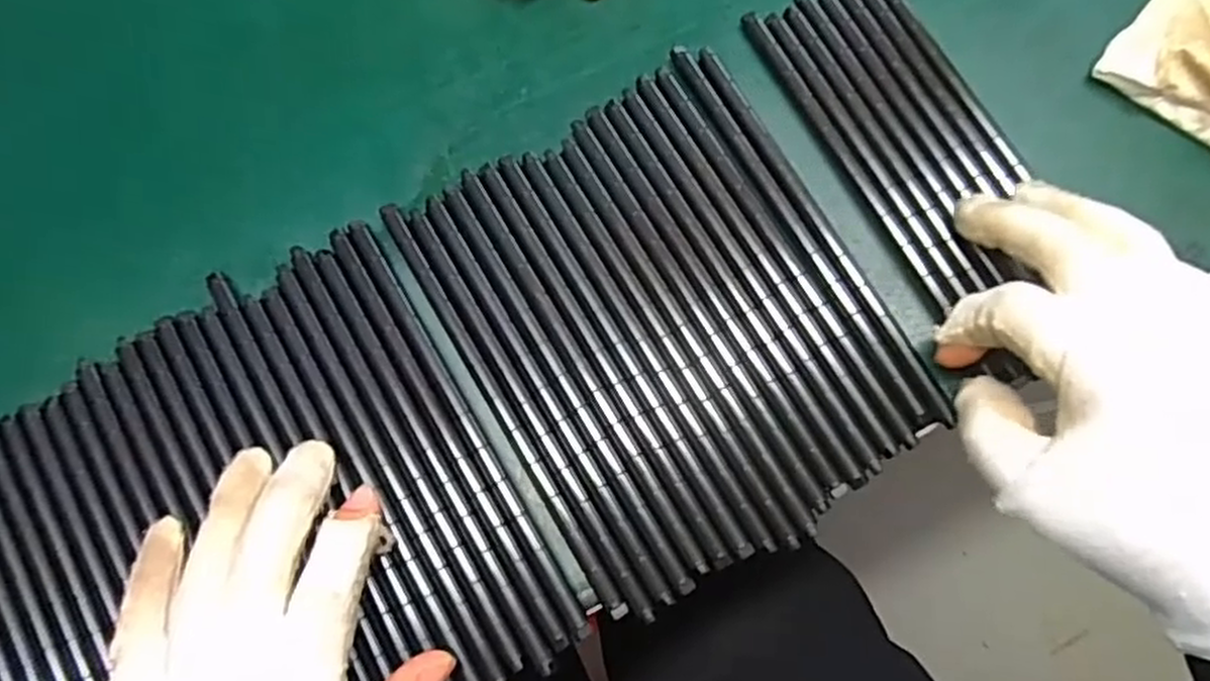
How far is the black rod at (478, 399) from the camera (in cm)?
28.7
